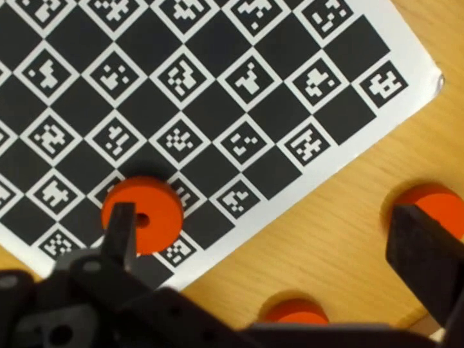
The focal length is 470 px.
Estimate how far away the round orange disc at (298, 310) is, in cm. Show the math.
Actual span ≈ 2.8 cm
Edge pixels: (270, 309), (323, 312)
Apparent span = √((323 - 270)² + (312 - 309)²) = 53 px
Distance = focal length × actual span / apparent span = 470 × 2.8 / 53 = 24.8 cm
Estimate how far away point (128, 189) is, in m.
0.206
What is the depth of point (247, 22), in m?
0.189
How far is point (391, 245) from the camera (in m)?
0.158
